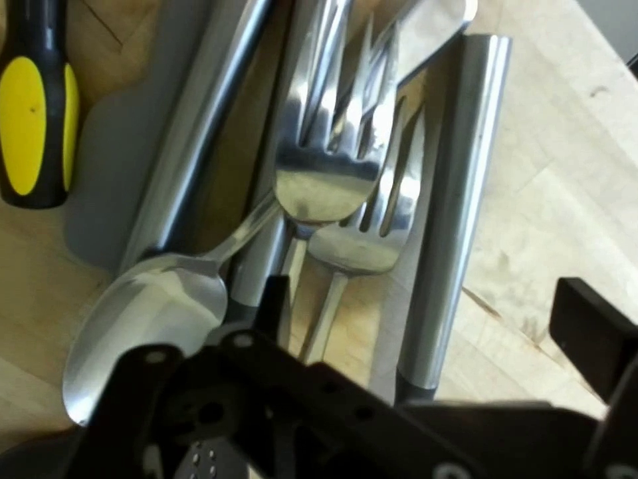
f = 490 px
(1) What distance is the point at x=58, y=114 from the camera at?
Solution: The camera is 183 millimeters from the point at x=58, y=114.
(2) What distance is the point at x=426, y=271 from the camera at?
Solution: The camera is 218 millimeters from the point at x=426, y=271.
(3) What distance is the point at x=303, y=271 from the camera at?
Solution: The camera is 238 millimeters from the point at x=303, y=271.
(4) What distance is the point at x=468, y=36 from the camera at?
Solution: The camera is 186 millimeters from the point at x=468, y=36.
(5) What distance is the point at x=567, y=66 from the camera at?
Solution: The camera is 205 millimeters from the point at x=567, y=66.
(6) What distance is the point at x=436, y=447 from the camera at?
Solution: The camera is 74 millimeters from the point at x=436, y=447.
